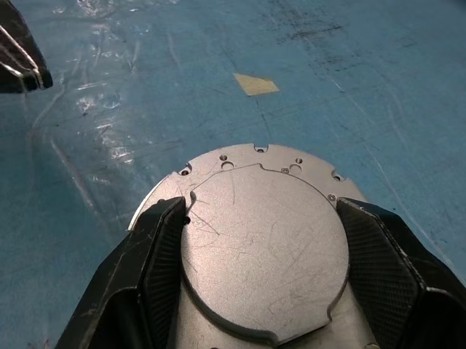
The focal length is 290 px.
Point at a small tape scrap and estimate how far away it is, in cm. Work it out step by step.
Position in the image: (255, 83)
Opposite edges: (239, 83), (279, 90)
Apparent size = √((279 - 239)² + (90 - 83)²) = 41 px
Real size ≈ 2.9 cm
Distance from the camera = focal length × real size / apparent size = 290 × 2.9 / 41 = 20.5 cm
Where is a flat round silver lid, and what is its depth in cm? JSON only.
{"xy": [266, 248], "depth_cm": 8.7}
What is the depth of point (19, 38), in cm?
7.6
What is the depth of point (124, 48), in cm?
22.3
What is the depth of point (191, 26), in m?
0.247
